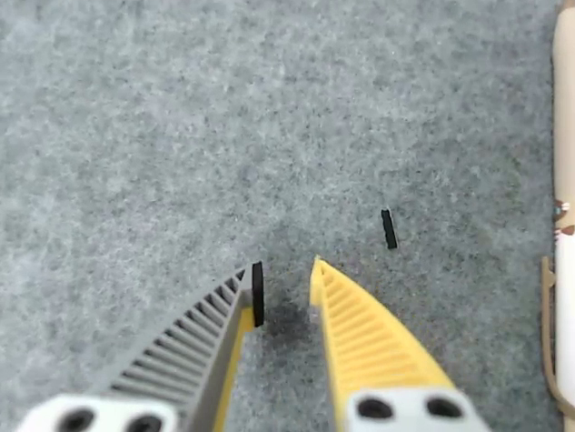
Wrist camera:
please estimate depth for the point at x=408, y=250 Around 135 millimetres.
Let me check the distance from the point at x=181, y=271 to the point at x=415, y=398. It comes to 82 millimetres.
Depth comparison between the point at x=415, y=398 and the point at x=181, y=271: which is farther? It's the point at x=181, y=271.
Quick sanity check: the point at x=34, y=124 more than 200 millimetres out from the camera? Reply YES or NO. NO
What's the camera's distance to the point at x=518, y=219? Estimated at 137 millimetres.
